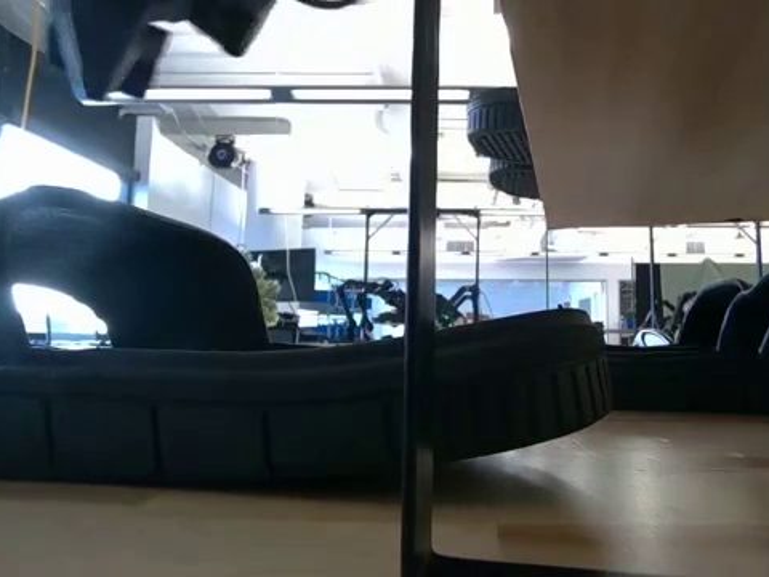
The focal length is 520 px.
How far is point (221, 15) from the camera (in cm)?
34.1
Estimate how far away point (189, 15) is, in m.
0.347
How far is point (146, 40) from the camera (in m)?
0.315
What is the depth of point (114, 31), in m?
0.278
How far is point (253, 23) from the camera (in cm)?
33.7
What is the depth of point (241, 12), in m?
0.336
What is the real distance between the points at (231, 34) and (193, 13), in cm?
2.6
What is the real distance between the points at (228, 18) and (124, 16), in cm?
7.3
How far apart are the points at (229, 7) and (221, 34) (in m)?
0.025
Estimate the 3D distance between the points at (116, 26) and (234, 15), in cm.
8.0
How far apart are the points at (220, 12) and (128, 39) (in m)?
0.076
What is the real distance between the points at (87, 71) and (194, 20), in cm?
10.4
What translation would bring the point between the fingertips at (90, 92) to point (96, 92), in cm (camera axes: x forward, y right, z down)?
-0.2, 0.5, 0.1
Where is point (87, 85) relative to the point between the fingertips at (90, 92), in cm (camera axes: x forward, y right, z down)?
-0.5, 0.2, -0.2
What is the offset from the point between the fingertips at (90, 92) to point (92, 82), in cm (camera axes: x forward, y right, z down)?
-0.4, 0.3, -0.4
